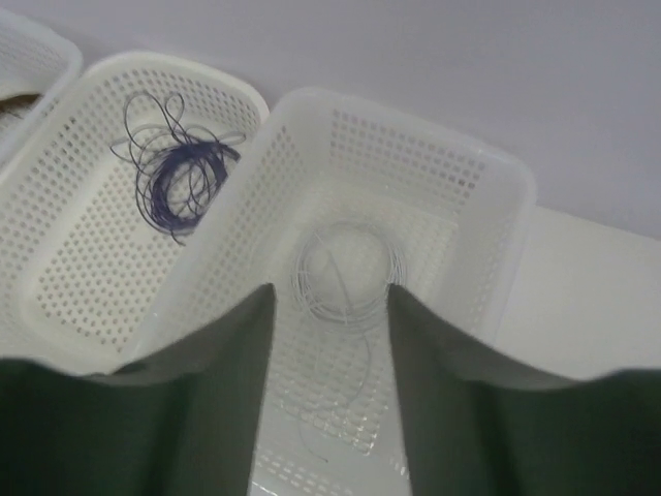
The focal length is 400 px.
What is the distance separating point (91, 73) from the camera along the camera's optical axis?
455mm

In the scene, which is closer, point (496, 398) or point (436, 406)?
point (496, 398)

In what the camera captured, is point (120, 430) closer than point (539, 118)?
Yes

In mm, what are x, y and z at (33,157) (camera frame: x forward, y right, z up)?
(432, -334, 99)

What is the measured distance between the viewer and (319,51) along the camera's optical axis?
0.393 metres

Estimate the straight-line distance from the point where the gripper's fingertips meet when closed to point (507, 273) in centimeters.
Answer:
25.2

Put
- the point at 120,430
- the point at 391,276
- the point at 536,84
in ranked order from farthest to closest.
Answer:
1. the point at 391,276
2. the point at 536,84
3. the point at 120,430

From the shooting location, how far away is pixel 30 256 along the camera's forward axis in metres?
0.455

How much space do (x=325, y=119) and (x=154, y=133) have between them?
0.240m

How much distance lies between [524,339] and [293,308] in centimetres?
25.4

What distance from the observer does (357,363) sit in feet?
1.400

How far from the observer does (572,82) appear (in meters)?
0.334

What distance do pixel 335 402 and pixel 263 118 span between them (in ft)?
1.019

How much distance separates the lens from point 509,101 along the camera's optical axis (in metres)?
0.373

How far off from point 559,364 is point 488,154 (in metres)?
0.236

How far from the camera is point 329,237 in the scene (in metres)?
0.478

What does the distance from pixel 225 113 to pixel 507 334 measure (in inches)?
16.37

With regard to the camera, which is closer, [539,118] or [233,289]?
[539,118]

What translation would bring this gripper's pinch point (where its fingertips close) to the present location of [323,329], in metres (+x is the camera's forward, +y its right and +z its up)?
(0.289, -0.014, -0.069)

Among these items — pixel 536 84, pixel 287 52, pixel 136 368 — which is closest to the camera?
pixel 136 368

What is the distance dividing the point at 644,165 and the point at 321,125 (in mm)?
325

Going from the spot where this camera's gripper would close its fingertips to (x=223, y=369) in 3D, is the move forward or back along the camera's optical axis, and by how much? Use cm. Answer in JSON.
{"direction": "back", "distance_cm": 6.8}

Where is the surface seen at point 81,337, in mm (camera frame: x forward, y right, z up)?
(433, -282, -97)

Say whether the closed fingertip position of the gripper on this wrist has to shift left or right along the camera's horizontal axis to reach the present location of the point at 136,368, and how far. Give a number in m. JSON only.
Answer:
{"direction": "left", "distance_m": 0.036}

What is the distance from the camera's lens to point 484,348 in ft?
0.298

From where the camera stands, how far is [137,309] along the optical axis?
1.462ft

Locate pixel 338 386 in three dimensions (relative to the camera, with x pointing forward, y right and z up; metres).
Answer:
(0.418, 0.000, -0.143)
